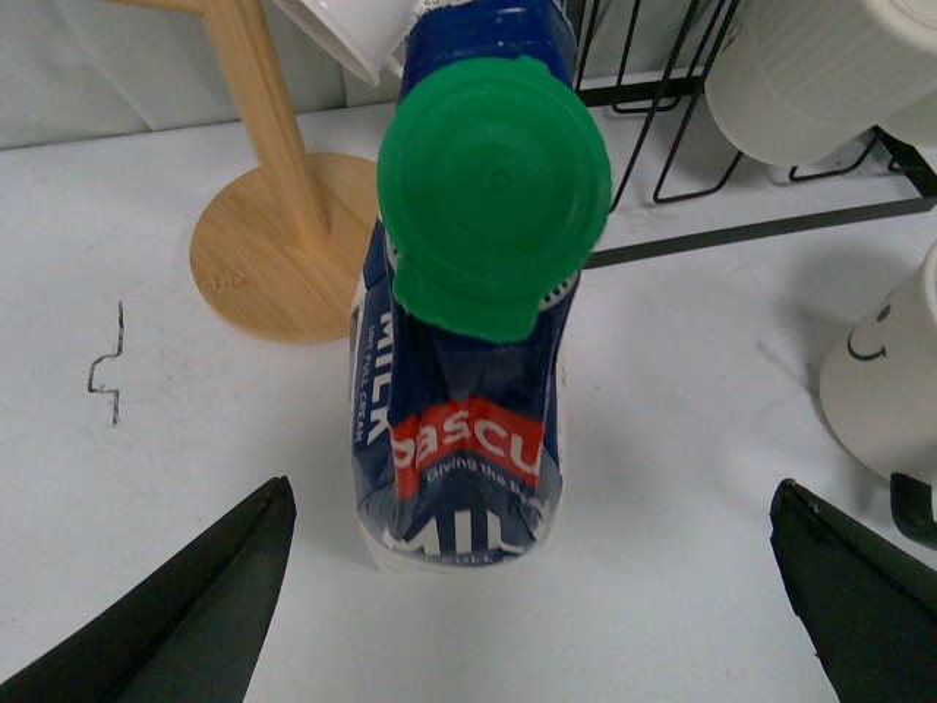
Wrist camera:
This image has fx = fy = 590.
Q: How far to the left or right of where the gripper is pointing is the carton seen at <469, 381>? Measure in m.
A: Left: 0.009 meters
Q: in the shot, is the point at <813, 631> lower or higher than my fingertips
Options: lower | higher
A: lower
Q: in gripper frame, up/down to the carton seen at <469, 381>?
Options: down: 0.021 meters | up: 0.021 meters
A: up: 0.021 meters
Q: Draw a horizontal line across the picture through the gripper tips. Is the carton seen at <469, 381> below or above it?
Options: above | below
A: above
